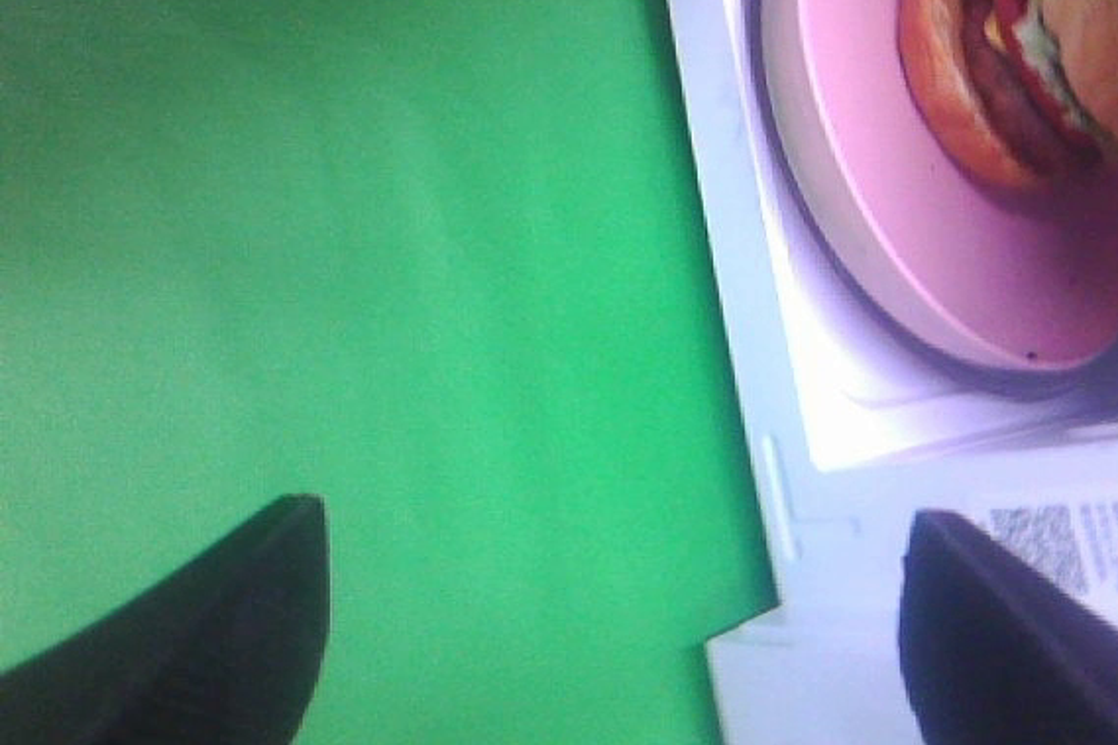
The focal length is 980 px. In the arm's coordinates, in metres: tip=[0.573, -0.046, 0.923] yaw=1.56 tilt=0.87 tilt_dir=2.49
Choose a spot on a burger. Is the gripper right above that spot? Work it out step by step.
Burger: at (1081, 12)
Where the gripper would land: (240, 592)
Offset right in the picture ≈ 0.201 m
Offset up in the picture ≈ 0.176 m
Picture right, in the arm's axes = (cos(yaw), sin(yaw)) = (cos(1.56), sin(1.56)) = (0.011, 1.000)
Picture up, in the arm's axes = (-sin(yaw), cos(yaw)) = (-1.000, 0.011)
Move = offset right × picture right + offset up × picture up = 0.201 × (0.011, 1.000) + 0.176 × (-1.000, 0.011) = (-0.174, 0.203) m
Goal = tip + move = (0.573, -0.046) + (-0.174, 0.203) = (0.399, 0.157) m
Length of the move = √((-0.174)² + 0.203²) = 0.267 m
Lined up (within 0.02 m)? 0.267 ≥ 0.02, so no
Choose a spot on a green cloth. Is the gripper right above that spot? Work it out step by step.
Green cloth: at (350, 223)
Where the gripper would land: (240, 592)
Offset right in the picture ≈ 0.018 m
Offset up in the picture ≈ 0.100 m
Picture right, in the arm's axes = (cos(yaw), sin(yaw)) = (cos(1.56), sin(1.56)) = (0.011, 1.000)
Picture up, in the arm's axes = (-sin(yaw), cos(yaw)) = (-1.000, 0.011)
Move = offset right × picture right + offset up × picture up = 0.018 × (0.011, 1.000) + 0.100 × (-1.000, 0.011) = (-0.100, 0.019) m
Goal = tip + move = (0.573, -0.046) + (-0.100, 0.019) = (0.473, -0.027) m
Length of the move = √((-0.100)² + 0.019²) = 0.102 m
Lined up (within 0.02 m)? 0.102 ≥ 0.02, so no
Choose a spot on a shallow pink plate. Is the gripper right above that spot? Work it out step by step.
Shallow pink plate: at (1024, 282)
Where the gripper would land: (240, 592)
Offset right in the picture ≈ 0.249 m
Offset up in the picture ≈ 0.113 m
Picture right, in the arm's axes = (cos(yaw), sin(yaw)) = (cos(1.56), sin(1.56)) = (0.011, 1.000)
Picture up, in the arm's axes = (-sin(yaw), cos(yaw)) = (-1.000, 0.011)
Move = offset right × picture right + offset up × picture up = 0.249 × (0.011, 1.000) + 0.113 × (-1.000, 0.011) = (-0.110, 0.250) m
Goal = tip + move = (0.573, -0.046) + (-0.110, 0.250) = (0.463, 0.204) m
Length of the move = √((-0.110)² + 0.250²) = 0.273 m
Lined up (within 0.02 m)? 0.273 ≥ 0.02, so no
